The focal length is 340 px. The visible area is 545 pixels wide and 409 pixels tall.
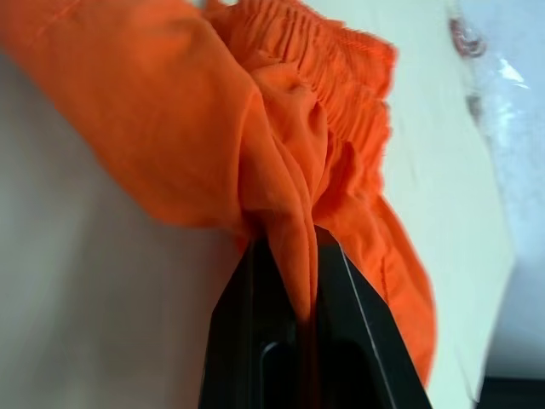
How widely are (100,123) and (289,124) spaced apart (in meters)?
0.044

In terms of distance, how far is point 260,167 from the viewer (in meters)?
0.068

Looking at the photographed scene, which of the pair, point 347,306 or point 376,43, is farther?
point 376,43

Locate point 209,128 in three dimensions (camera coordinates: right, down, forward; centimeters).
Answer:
(-1.2, -1.6, 7.1)

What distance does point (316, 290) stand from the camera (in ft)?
0.209

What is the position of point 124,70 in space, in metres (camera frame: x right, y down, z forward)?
(-0.030, -0.028, 0.069)

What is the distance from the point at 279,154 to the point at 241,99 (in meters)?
0.014

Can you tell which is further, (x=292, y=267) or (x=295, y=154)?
(x=295, y=154)

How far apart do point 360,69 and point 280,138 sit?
6.6 cm

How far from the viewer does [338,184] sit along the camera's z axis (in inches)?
4.84

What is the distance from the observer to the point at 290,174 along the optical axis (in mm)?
72

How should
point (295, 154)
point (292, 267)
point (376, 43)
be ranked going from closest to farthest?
point (292, 267) → point (295, 154) → point (376, 43)

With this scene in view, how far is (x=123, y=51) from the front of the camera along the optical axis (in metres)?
0.069

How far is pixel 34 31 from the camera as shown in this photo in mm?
68

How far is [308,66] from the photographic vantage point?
106 millimetres

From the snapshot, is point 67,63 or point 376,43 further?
point 376,43

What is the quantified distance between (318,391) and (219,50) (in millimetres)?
73

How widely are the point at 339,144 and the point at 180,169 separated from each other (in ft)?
0.232

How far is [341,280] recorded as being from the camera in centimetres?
6.6

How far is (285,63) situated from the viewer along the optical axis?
0.100 m

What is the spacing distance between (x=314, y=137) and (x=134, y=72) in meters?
0.050

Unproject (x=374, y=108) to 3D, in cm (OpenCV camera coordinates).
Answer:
(4.1, -3.7, 13.0)

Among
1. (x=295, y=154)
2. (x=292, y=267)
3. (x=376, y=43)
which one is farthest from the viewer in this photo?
(x=376, y=43)
